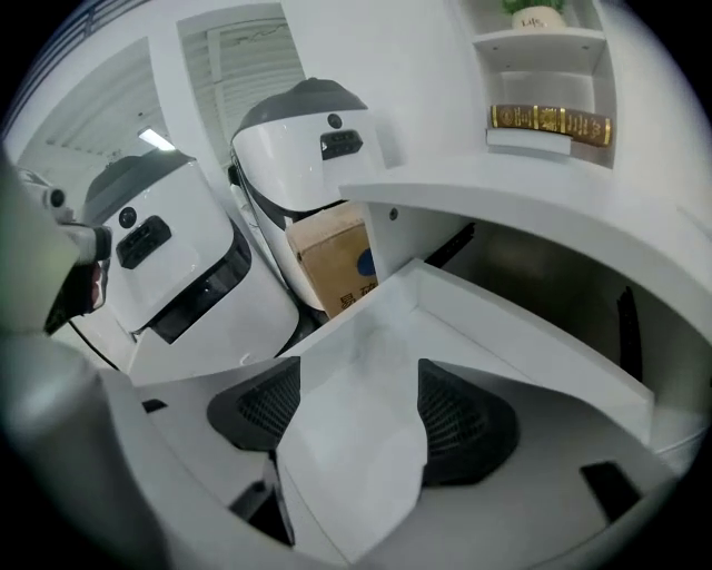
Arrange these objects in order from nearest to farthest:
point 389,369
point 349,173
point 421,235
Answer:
1. point 389,369
2. point 421,235
3. point 349,173

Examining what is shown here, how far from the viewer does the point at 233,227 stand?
48.0 centimetres

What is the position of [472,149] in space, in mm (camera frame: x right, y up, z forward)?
(376, 434, 400)

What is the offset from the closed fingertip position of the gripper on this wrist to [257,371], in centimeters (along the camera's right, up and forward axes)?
(-3.3, 1.7, -4.9)

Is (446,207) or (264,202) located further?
(264,202)

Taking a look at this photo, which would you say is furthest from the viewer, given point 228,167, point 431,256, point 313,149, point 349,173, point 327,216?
point 228,167

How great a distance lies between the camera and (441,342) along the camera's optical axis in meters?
0.203

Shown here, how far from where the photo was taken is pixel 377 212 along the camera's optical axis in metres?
0.175

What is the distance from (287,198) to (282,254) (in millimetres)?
222

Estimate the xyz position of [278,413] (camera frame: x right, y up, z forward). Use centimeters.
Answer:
(-3.6, -6.0, 6.2)

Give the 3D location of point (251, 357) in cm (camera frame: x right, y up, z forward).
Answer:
(-39.0, -28.1, 53.5)

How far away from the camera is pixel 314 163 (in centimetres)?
42.7

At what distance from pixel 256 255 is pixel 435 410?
67.2 centimetres

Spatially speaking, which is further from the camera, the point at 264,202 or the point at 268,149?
the point at 264,202

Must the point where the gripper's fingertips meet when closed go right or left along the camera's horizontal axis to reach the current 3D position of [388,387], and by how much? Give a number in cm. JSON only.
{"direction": "right", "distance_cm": 4.5}

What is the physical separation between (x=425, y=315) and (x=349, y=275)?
0.166 metres

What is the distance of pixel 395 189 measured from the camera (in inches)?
4.24

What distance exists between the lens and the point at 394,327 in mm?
232

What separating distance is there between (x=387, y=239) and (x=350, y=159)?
455 millimetres

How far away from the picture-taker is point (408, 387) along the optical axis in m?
0.173

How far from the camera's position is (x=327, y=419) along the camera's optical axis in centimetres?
16.6

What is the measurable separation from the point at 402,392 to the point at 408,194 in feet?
0.655

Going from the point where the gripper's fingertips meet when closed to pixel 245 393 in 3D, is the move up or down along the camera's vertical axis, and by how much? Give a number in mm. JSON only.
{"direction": "up", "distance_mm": 17}

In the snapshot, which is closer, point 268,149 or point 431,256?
point 431,256

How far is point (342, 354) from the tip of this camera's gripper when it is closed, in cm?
10.1

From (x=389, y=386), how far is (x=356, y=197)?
20.9 cm

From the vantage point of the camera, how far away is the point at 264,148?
14.86 inches
